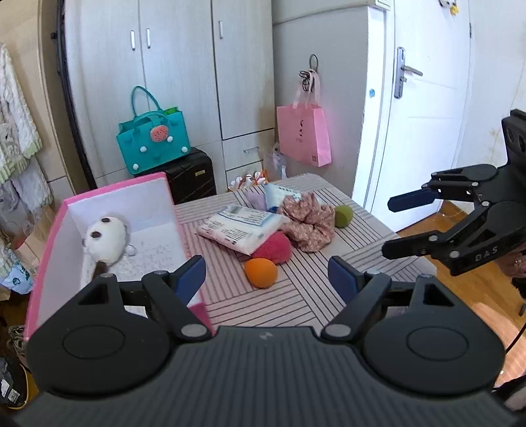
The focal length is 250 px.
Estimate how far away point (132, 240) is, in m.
0.404
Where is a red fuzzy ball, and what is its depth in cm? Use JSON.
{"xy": [274, 248], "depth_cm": 35.4}
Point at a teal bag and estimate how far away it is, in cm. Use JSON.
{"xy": [155, 141], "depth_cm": 89.8}
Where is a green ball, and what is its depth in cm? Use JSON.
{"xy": [343, 215], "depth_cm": 42.2}
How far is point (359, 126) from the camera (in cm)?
86.3
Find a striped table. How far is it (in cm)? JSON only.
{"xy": [296, 295], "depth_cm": 32.0}
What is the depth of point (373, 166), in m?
0.977
